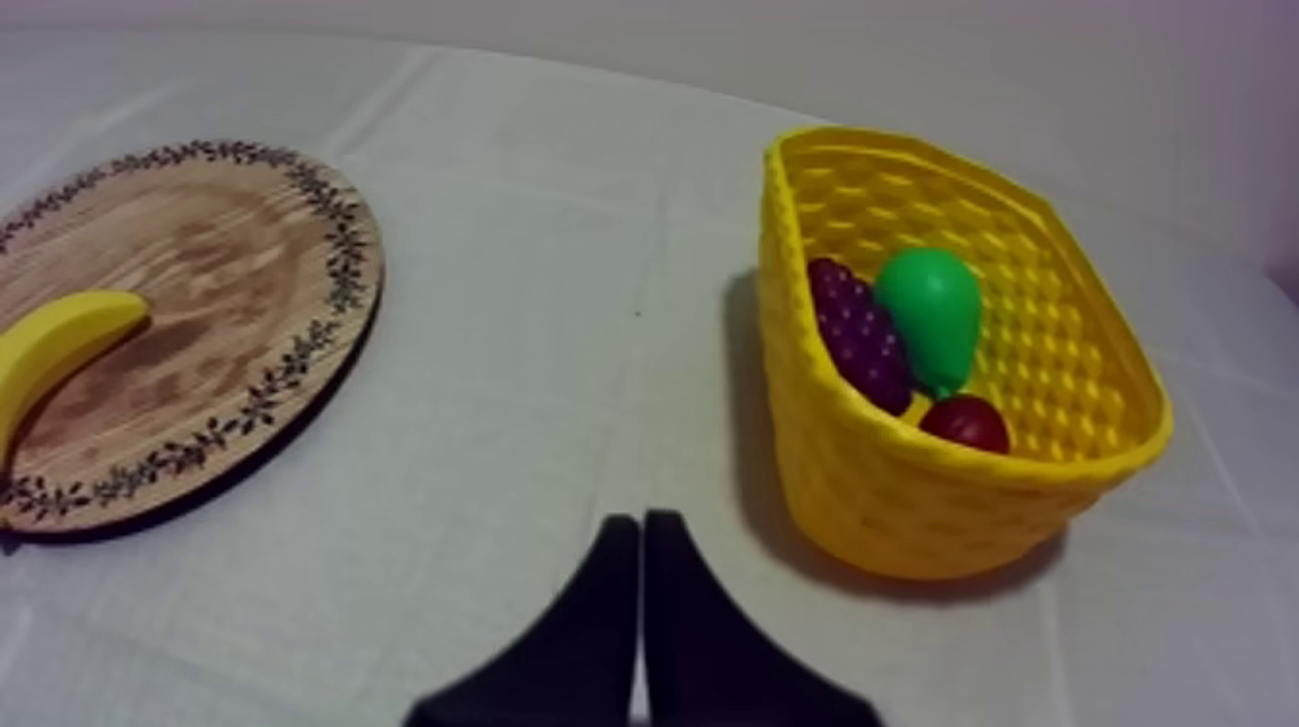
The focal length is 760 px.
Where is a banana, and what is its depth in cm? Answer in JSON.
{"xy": [51, 348], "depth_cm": 27.2}
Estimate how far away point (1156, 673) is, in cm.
28.8
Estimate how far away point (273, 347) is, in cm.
32.6
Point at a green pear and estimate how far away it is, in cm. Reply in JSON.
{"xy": [934, 310], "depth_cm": 37.5}
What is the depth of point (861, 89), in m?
0.60
